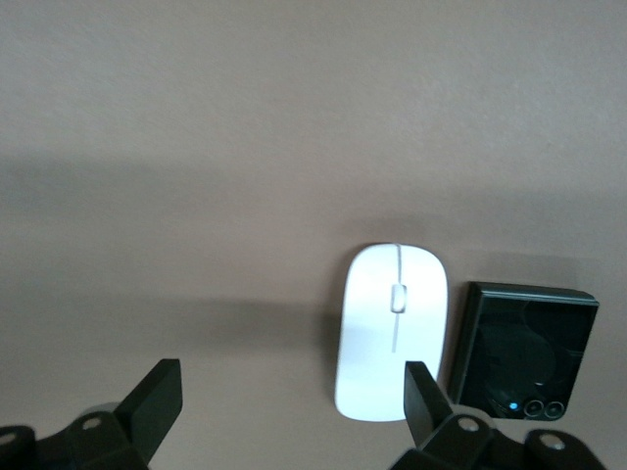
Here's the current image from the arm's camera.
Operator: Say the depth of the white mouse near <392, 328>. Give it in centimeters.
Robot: I'd estimate 20.5 cm.
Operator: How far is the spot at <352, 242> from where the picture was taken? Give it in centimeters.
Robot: 21.6 cm.
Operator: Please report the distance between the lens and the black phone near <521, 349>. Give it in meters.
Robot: 0.224 m or so.
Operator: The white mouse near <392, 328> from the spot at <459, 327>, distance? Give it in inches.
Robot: About 2.2 in.
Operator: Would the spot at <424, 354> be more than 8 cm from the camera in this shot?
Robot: yes
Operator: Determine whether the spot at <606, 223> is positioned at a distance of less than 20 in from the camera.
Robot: yes
